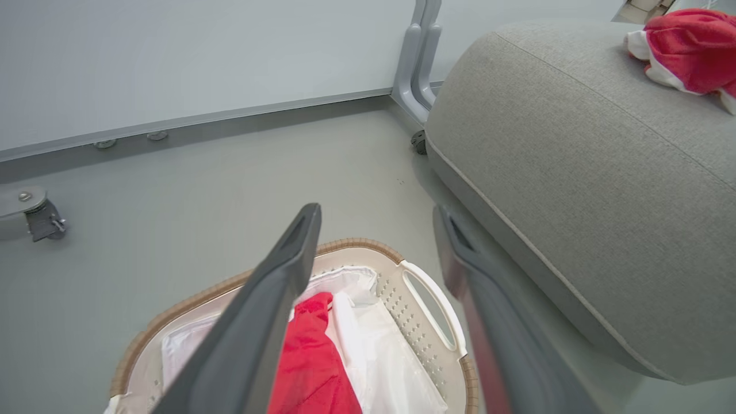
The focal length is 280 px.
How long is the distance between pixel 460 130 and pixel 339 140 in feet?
1.01

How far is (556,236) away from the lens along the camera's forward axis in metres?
0.39

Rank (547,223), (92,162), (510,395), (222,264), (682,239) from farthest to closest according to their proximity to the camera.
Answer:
1. (92,162)
2. (222,264)
3. (547,223)
4. (682,239)
5. (510,395)

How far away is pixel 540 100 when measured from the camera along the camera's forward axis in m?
0.37

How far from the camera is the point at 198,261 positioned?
437 millimetres

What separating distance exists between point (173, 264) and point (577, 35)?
2.288 ft

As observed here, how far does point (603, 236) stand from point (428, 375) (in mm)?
274

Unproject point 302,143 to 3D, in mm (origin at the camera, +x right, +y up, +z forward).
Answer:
(-157, 126, 656)

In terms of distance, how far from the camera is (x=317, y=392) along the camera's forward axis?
26.0 cm

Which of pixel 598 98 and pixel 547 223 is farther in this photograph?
pixel 547 223

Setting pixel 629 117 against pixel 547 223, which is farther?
pixel 547 223

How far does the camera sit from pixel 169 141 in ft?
1.92

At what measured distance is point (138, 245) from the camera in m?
0.43

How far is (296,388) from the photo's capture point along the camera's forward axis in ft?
0.80

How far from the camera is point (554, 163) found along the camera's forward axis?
366 millimetres

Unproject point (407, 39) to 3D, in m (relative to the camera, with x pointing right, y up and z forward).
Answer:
(0.091, 0.370, 0.654)

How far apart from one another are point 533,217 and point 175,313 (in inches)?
18.08

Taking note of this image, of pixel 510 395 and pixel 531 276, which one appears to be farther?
pixel 531 276

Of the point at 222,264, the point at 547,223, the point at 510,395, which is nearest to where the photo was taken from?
the point at 510,395

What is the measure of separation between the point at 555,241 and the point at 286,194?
463mm

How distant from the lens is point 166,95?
48.3 centimetres

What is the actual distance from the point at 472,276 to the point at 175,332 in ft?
0.98

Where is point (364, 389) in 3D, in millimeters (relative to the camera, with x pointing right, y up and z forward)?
(-5, -223, 318)
